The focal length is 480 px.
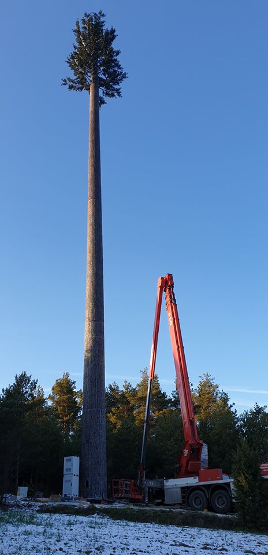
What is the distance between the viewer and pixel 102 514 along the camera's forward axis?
47.9 feet

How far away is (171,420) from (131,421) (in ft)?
14.1

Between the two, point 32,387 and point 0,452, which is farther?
point 32,387

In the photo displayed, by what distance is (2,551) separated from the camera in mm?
7707

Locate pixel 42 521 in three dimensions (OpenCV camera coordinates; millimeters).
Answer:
(-2238, 5966, 11695)

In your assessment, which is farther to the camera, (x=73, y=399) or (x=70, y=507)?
(x=73, y=399)

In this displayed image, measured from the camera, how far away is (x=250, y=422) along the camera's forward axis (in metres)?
30.9

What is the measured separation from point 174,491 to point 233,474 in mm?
5645

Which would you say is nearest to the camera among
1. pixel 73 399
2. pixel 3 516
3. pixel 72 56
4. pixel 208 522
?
pixel 3 516

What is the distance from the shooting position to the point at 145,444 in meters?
21.1

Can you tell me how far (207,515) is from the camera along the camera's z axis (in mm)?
15250

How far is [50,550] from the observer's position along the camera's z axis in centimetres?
797

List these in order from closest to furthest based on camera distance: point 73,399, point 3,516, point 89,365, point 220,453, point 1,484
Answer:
point 3,516 → point 1,484 → point 89,365 → point 220,453 → point 73,399

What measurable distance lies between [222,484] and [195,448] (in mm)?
1918

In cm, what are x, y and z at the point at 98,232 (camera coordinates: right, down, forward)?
(-198, -253, 2666)

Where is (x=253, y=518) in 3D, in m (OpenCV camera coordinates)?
(3.37, 6.80, 13.52)

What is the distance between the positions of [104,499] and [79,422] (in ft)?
67.5

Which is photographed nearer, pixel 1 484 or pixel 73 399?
pixel 1 484

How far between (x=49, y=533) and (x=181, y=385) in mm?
11640

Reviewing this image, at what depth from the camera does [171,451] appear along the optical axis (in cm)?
2792

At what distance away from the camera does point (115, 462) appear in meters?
27.9

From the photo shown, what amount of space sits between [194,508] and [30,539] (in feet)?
36.8

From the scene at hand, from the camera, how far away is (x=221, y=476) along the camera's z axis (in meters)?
18.2
